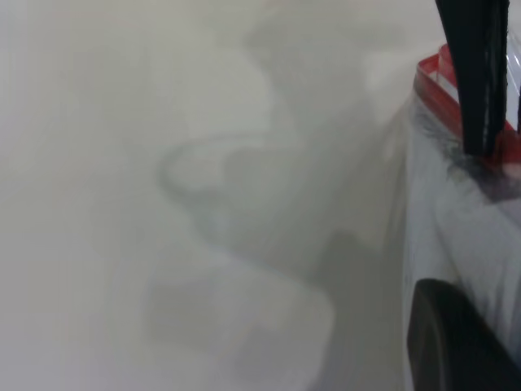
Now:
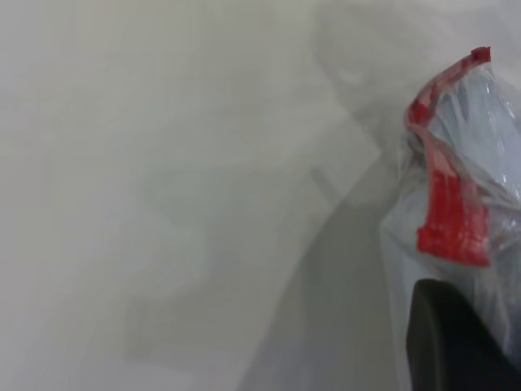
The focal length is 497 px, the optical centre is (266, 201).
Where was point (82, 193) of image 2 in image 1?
[52, 281]
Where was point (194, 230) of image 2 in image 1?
[177, 296]
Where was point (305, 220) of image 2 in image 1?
[294, 257]
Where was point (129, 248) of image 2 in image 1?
[111, 332]
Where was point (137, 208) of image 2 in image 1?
[112, 284]
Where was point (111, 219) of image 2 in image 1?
[87, 304]
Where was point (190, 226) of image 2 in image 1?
[172, 293]
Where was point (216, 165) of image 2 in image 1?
[189, 216]
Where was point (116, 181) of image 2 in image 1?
[85, 259]
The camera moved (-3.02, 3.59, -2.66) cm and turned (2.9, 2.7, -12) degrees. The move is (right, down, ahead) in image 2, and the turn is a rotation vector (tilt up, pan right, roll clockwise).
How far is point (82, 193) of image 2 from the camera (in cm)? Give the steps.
Same point in image 1: (52, 281)
Lens distortion: small
Corrected for the turn = (52, 281) rotated by (-2.9, -2.7, 12) degrees = (7, 259)
Parallax in x = 7 - 82 = -75 px
Pixels from centre = 7 - 266 = -259 px
Depth = (focal length · move right - pixels from centre · move ahead) / parallax = (497 · (-3.02) - (-259) · (-2.66)) / (-75) = (-1500.94 - 688.94) / (-75) = -2189.88 / (-75) = 29.2 cm
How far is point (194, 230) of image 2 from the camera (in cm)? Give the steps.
Same point in image 1: (177, 296)
Lens distortion: small
Corrected for the turn = (177, 296) rotated by (-2.9, -2.7, 12) degrees = (131, 300)
Parallax in y = 300 - 230 = 70 px
Pixels from centre = 300 - 201 = 99 px
Depth = (focal length · move down - pixels from centre · move ahead) / parallax = (497 · 3.59 - 99 · (-2.66)) / 70 = (1784.23 - (-263.34)) / 70 = 2047.57 / 70 = 29.3 cm
